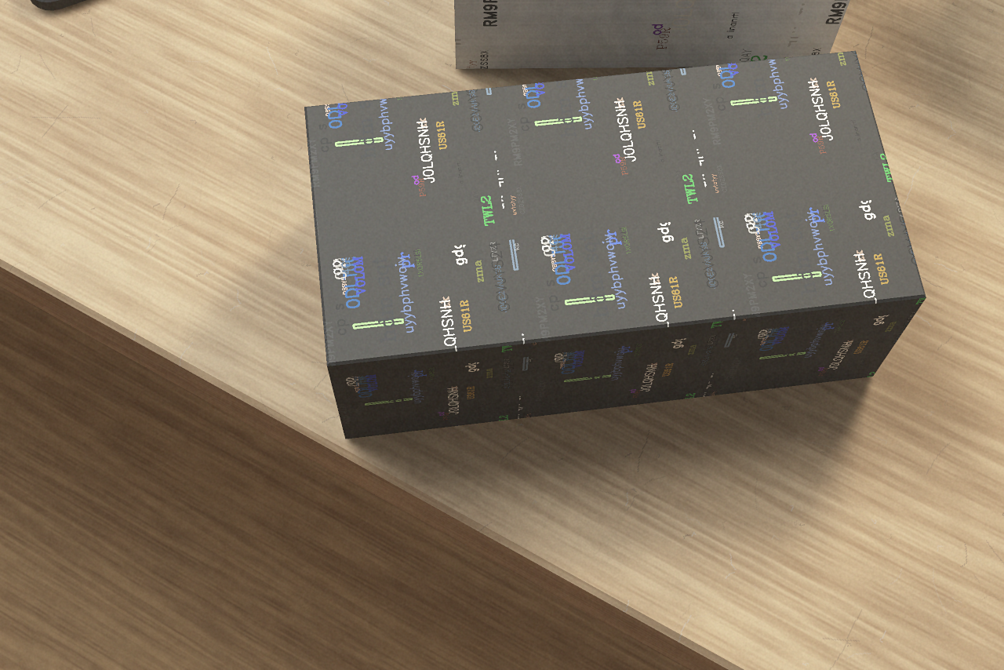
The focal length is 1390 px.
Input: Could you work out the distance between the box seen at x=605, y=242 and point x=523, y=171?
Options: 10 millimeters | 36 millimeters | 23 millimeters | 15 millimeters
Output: 36 millimeters
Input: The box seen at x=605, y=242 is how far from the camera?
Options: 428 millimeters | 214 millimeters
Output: 428 millimeters
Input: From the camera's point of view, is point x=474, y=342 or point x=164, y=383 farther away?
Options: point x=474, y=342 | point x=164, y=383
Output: point x=164, y=383
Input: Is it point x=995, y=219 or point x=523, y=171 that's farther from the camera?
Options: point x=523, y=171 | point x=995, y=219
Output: point x=995, y=219
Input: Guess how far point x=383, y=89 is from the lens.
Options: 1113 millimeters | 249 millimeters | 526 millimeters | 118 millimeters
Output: 526 millimeters
